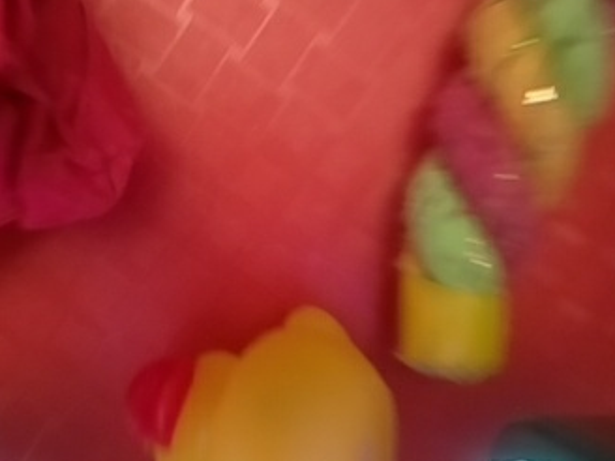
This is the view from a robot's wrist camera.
Q: the surface at (467, 201) further than 3.2 centimetres from cam
(yes/no)
A: Yes.
Q: please estimate depth for the duck seen at (289, 458)
A: About 6.4 centimetres.
Q: Identify whichever of the surface at (225, 238) and the surface at (90, 96) lies farther from the camera.
A: The surface at (225, 238).
Q: distance from camera to the surface at (464, 109)?
A: About 7.7 centimetres.
Q: What's the distance from my viewpoint to the surface at (154, 158)?
A: About 8.1 centimetres.
Q: Estimate how far from the lens the surface at (8, 340) is.
A: About 8.1 centimetres.
